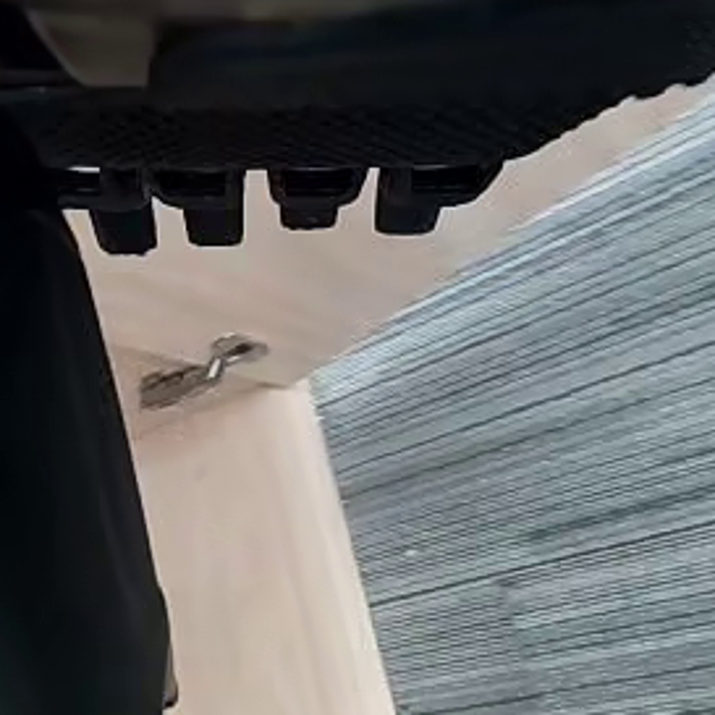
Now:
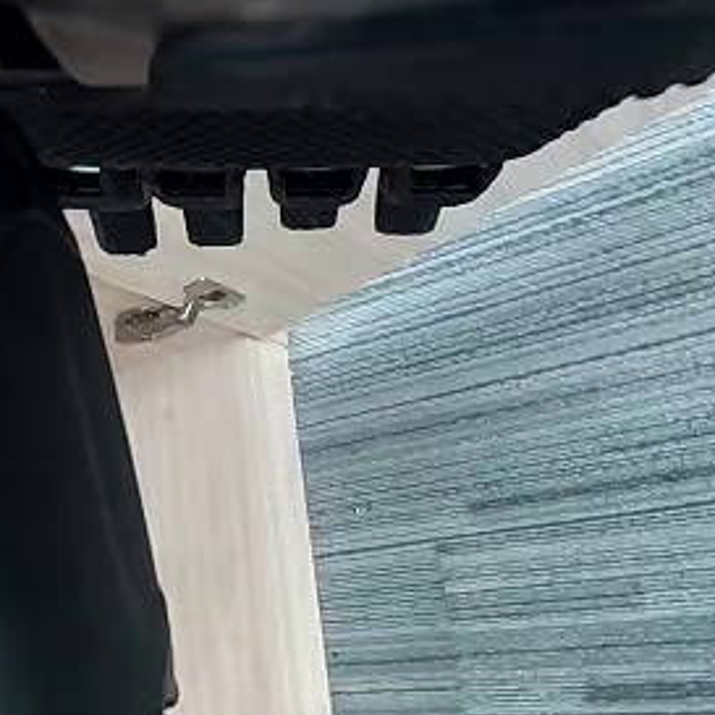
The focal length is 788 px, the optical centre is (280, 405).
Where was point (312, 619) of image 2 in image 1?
[376, 670]
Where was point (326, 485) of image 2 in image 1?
[371, 529]
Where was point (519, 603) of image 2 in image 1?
[596, 632]
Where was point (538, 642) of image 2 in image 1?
[622, 672]
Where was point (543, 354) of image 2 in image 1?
[583, 370]
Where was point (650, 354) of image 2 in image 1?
[696, 359]
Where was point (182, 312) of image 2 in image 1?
[208, 372]
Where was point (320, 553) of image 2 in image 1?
[375, 601]
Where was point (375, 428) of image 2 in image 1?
[416, 466]
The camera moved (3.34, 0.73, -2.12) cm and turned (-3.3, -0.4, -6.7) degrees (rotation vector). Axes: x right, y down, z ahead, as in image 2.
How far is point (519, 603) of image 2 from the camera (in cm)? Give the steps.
Match in image 1: (596, 632)
Lens distortion: small
Without the rotation = (596, 632) rotated by (3.3, 0.4, 6.7) degrees = (572, 619)
Disparity in x = 572 - 519 = 53 px
Pixels from centre = 572 - 280 = 292 px
Depth = (focal length × move right - pixels from centre × move ahead) / disparity = (788 × 3.34 - 292 × (-2.12)) / 53 = (2631.92 - (-619.04)) / 53 = 3250.96 / 53 = 61.3 cm
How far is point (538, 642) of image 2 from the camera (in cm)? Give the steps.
Match in image 1: (622, 672)
Lens distortion: small
Without the rotation = (622, 672) rotated by (3.3, 0.4, 6.7) degrees = (592, 661)
Disparity in x = 592 - 538 = 54 px
Pixels from centre = 592 - 280 = 312 px
Depth = (focal length × move right - pixels from centre × move ahead) / disparity = (788 × 3.34 - 312 × (-2.12)) / 54 = (2631.92 - (-661.44)) / 54 = 3293.36 / 54 = 61.0 cm
